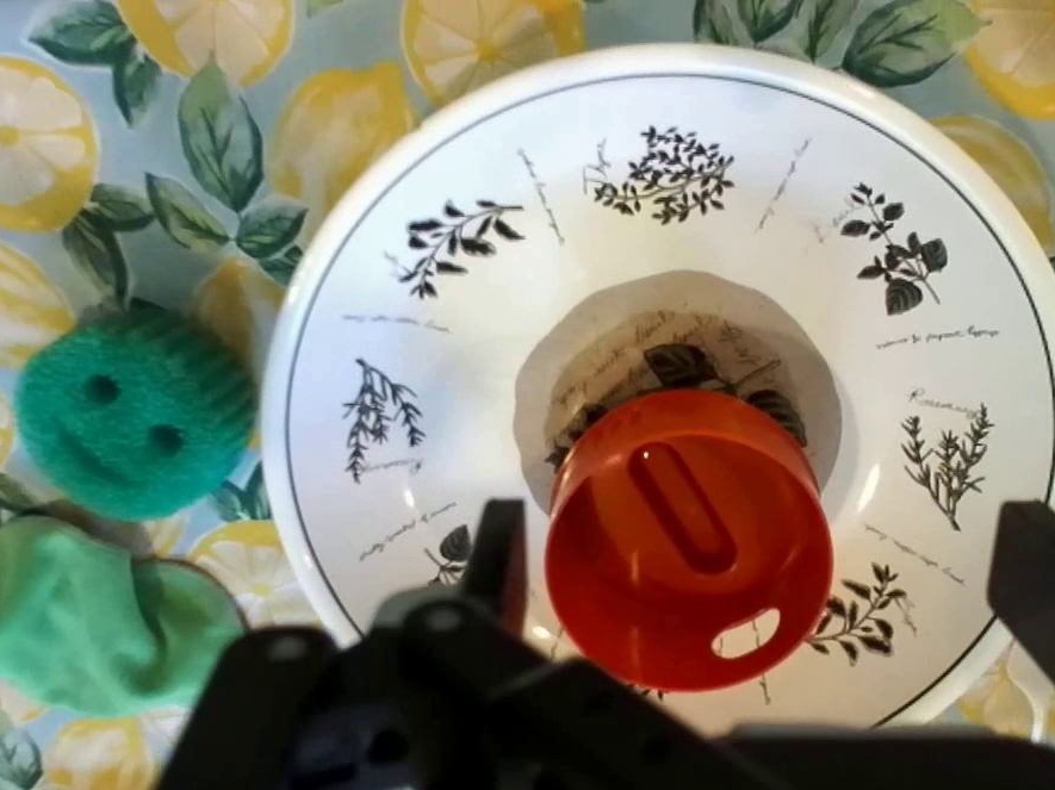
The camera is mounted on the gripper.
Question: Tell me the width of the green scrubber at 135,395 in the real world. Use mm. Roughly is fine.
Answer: 104 millimetres

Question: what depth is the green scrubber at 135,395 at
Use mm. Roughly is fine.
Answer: 391 millimetres

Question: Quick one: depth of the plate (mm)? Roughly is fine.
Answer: 371 millimetres

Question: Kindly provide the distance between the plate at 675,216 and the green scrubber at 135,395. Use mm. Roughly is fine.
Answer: 252 millimetres

